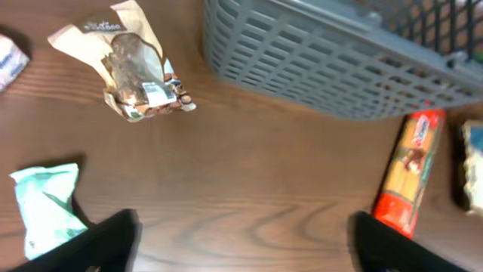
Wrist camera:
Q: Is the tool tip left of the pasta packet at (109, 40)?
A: No
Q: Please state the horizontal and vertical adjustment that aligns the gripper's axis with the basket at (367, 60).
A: 13.1 centimeters to the right, 3.1 centimeters up
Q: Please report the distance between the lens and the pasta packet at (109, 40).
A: 37.5 centimeters
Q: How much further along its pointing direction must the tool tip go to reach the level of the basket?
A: 19.5 centimeters
